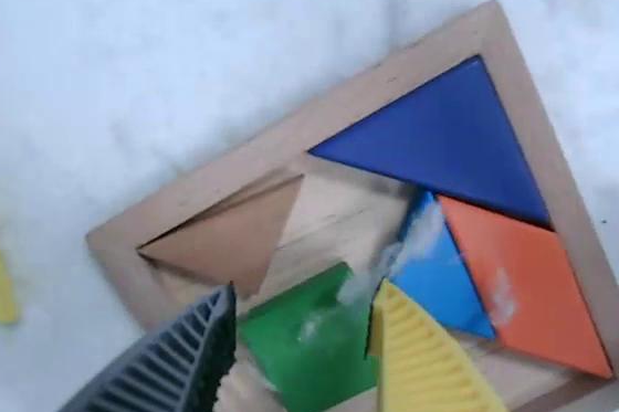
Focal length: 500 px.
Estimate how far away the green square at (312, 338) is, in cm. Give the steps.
Physical size: about 3.5 cm
Endpoints: (288, 290), (344, 400)
Size in the image = sqrt((344 - 288)^2 + (400 - 290)^2) = 123 px
Distance from the camera = focal length * physical size / size in the image = 500 * 3.5 / 123 = 14.2 cm
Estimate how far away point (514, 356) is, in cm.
14.9
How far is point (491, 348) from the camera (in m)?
0.148
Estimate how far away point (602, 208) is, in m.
0.142
